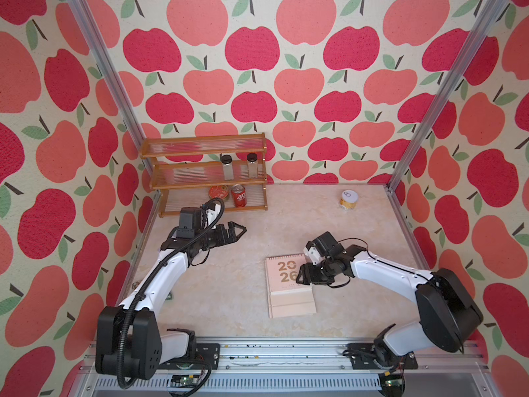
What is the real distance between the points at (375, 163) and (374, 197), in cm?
16.3
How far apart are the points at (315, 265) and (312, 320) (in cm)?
19.7
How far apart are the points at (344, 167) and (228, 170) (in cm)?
57.5
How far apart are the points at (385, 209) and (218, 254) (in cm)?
79.6
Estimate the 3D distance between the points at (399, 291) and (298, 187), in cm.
76.4
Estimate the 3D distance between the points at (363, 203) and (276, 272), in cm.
56.4
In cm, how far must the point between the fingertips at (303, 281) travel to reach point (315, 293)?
6.7
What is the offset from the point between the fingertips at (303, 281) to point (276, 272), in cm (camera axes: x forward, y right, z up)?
2.4, -9.6, 2.6
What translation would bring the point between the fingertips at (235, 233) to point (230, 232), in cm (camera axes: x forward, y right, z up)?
-10.2, -0.4, 1.5
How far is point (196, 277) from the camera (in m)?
0.935
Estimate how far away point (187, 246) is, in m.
0.600
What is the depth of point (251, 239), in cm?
103.3
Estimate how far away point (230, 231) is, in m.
0.741
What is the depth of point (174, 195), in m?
1.198
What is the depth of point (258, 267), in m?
0.945
